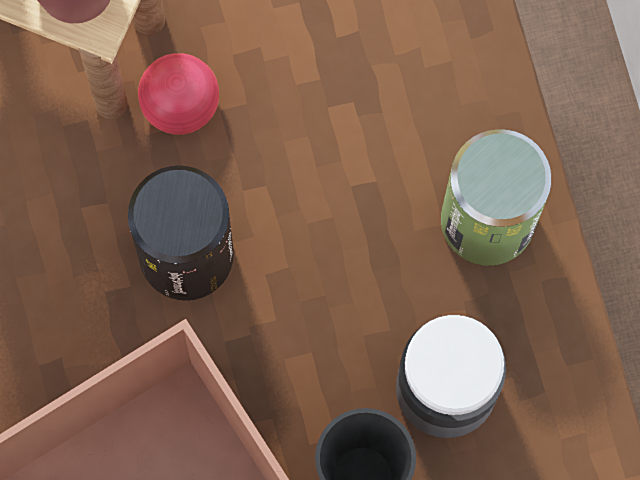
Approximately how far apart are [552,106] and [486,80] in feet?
3.19

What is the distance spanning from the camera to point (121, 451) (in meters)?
1.65

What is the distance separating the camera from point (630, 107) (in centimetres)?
268.2

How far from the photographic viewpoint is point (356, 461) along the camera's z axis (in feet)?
5.42

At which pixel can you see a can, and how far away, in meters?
(182,232), 1.567 meters

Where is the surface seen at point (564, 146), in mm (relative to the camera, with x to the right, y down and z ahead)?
(271, -103, 2671)

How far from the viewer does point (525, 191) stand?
1575 mm

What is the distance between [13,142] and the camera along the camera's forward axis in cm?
170.7

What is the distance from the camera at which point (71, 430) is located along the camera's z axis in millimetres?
1633

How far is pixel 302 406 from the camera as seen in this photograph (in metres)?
1.66

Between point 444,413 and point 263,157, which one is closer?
point 444,413

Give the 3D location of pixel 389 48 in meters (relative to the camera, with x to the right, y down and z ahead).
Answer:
(0.050, -0.137, 1.725)

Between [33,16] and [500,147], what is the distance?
318 mm

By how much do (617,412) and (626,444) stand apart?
2.3 cm

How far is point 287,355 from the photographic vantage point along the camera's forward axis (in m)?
1.67

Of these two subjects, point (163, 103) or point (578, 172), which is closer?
point (163, 103)

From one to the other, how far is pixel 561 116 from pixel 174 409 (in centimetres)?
111.3
